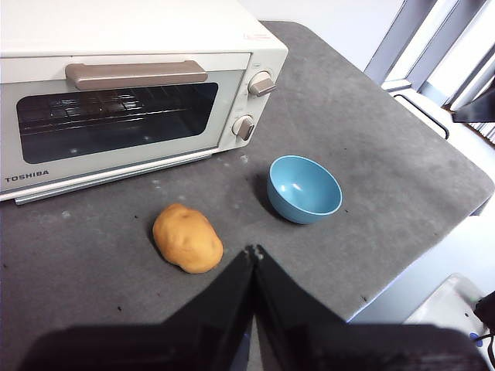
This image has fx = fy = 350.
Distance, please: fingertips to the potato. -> 285 mm
